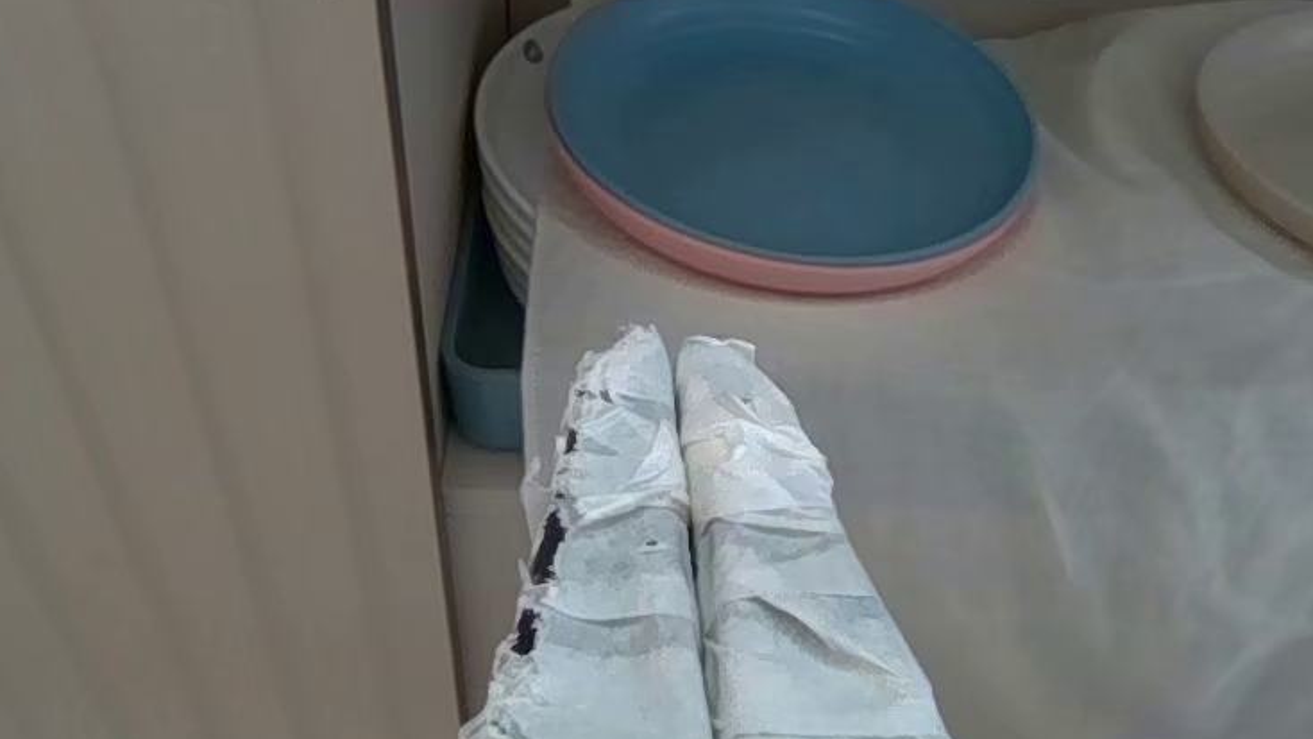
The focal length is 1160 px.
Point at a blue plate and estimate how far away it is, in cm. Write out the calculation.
Position in the image: (798, 122)
Edges: (551, 70), (1032, 166)
Apparent size = √((1032 - 551)² + (166 - 70)²) = 490 px
Physical size ≈ 18.8 cm
Depth = focal length · physical size / apparent size = 1160 · 18.8 / 490 = 44.5 cm
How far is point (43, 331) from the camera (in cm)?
34.7
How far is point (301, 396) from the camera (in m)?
0.360
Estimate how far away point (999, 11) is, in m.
0.641
